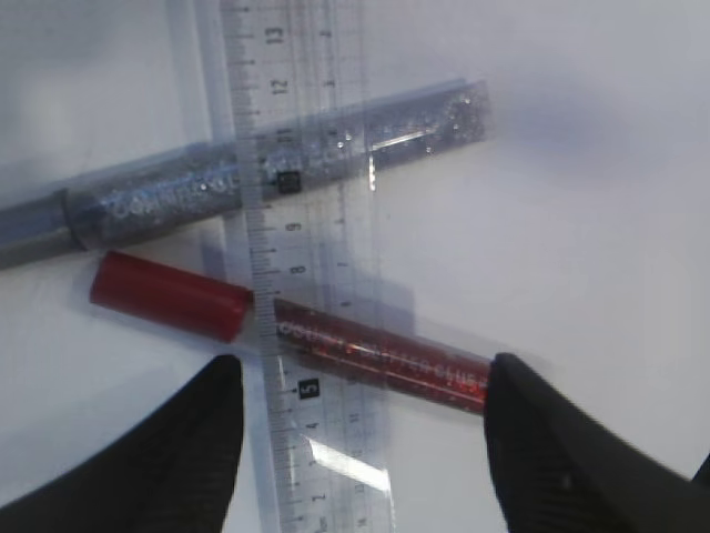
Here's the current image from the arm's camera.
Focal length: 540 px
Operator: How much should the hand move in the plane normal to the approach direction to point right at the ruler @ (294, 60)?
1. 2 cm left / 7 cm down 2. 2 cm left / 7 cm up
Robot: 2.
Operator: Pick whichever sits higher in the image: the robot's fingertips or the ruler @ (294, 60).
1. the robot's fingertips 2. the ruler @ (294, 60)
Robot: 2.
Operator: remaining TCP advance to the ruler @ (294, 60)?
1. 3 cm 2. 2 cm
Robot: 1.
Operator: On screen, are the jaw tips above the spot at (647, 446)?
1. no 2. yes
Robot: 2.
